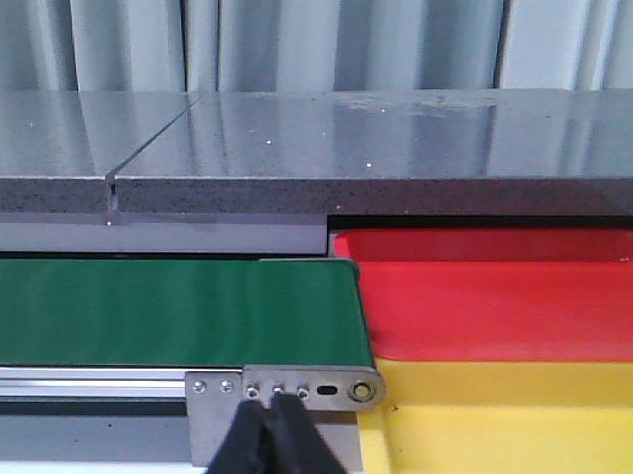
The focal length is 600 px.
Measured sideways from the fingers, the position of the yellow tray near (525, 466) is 5.9 in right.
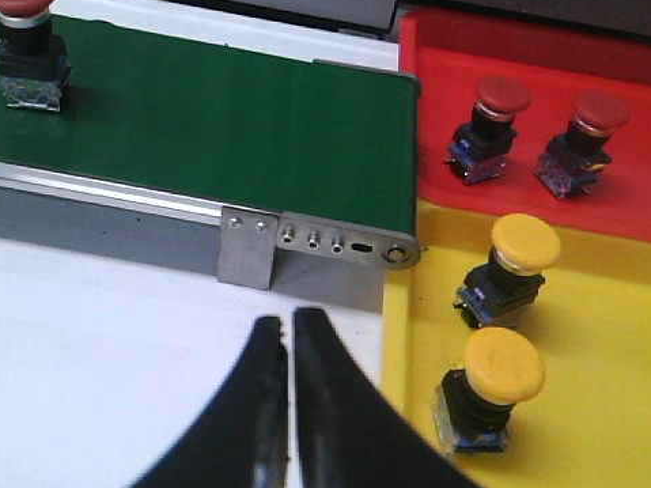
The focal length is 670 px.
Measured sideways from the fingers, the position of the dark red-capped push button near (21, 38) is 6.0 in left.
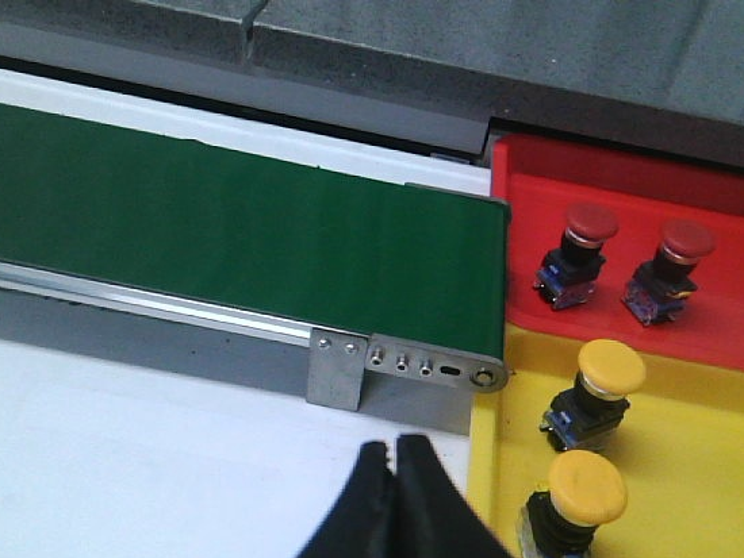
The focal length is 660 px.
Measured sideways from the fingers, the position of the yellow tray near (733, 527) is 7.8 in right.
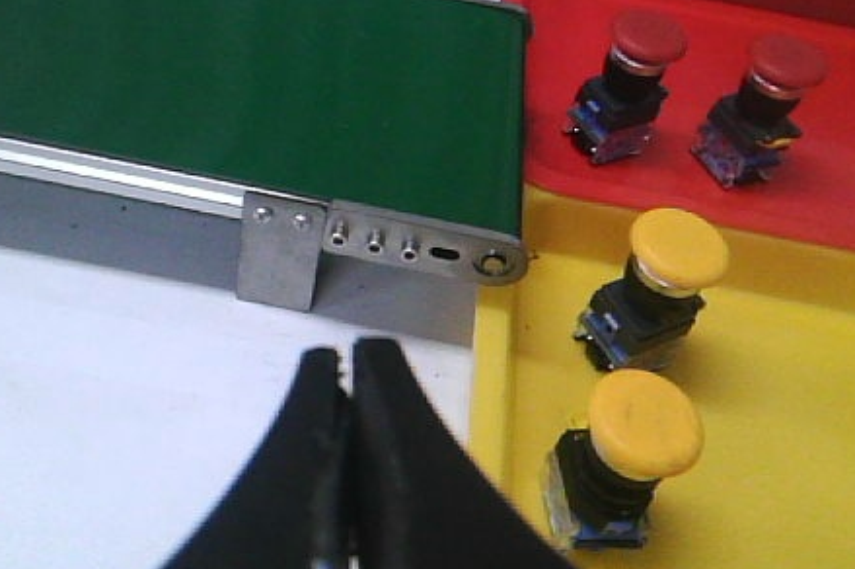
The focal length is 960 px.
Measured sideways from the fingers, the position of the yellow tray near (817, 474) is 7.3 in right.
